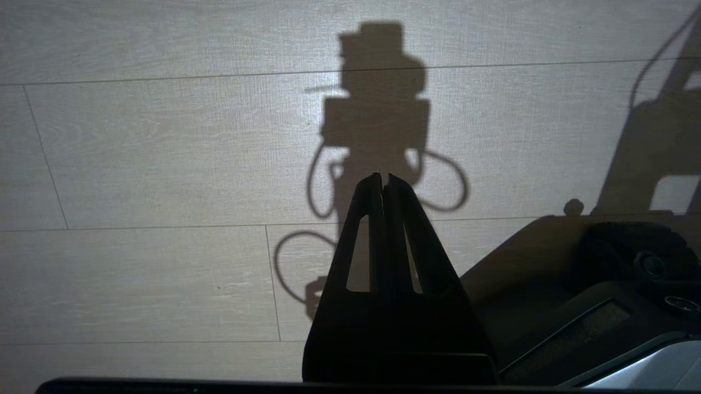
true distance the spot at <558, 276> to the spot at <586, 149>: 18.0 cm.
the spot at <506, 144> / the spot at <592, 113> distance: 10.8 cm.
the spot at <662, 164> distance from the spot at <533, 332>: 30.4 cm.
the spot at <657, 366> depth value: 25.7 cm.
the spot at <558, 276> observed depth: 50.1 cm.
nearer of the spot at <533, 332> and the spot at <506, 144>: The spot at <533, 332>.
